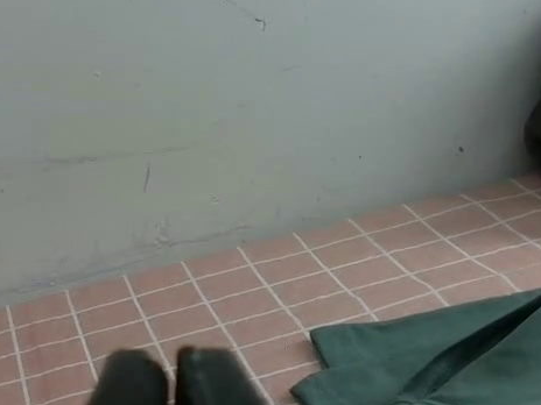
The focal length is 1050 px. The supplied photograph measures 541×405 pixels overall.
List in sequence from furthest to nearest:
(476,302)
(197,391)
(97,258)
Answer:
(97,258) > (476,302) > (197,391)

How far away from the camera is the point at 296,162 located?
85.8 centimetres

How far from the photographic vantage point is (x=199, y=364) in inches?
4.36

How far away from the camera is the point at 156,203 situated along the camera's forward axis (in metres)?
0.834

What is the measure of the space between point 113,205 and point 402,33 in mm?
266

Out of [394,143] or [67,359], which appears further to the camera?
[394,143]

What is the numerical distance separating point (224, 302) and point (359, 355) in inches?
5.36

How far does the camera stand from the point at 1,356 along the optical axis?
749 millimetres

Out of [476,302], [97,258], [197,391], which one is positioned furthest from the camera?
[97,258]

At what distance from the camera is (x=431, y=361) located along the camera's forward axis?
2.031ft

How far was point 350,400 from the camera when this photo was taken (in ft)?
2.080

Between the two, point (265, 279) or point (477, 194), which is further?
point (477, 194)

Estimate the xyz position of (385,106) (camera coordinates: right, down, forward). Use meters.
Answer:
(0.092, -0.078, 0.863)

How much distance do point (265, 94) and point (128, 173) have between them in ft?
0.406

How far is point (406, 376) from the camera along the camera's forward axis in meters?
0.650

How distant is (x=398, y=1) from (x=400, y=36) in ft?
0.094

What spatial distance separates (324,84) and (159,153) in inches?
5.60

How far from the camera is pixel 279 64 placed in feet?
2.688

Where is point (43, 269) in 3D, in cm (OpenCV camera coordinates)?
(-18.0, 5.4, 82.5)

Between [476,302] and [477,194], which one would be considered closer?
[476,302]

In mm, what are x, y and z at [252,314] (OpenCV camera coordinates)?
(-13, 80, 756)

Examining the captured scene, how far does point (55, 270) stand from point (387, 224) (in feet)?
0.886

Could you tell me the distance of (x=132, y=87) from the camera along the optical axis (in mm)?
787
